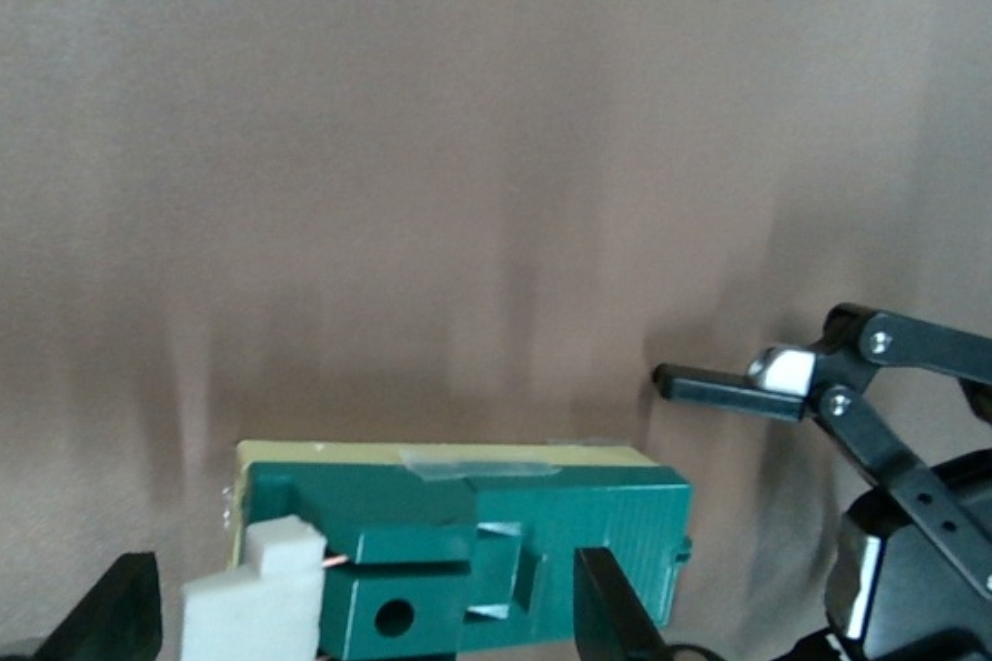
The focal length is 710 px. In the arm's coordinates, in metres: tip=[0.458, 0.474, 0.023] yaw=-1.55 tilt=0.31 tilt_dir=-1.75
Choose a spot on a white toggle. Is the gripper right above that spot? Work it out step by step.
White toggle: at (252, 640)
Spot straight below the gripper: (367, 561)
Gap right in the image ≈ -0.028 m
Gap up in the image ≈ 0.001 m
Image right, in the arm's axes = (cos(yaw), sin(yaw)) = (cos(-1.55), sin(-1.55)) = (0.021, -1.000)
Image up, in the arm's axes = (-sin(yaw), cos(yaw)) = (1.000, 0.021)
Move = gap right * image right + gap up * image up = -0.028 * (0.021, -1.000) + 0.001 * (1.000, 0.021) = (0.000, 0.028) m
Target = tip + move = (0.458, 0.474) + (0.000, 0.028) = (0.458, 0.502) m
Length of the move = sqrt(0.000^2 + 0.028^2) = 0.028 m
Lined up (within 0.02 m)? 0.028 >= 0.02, so no
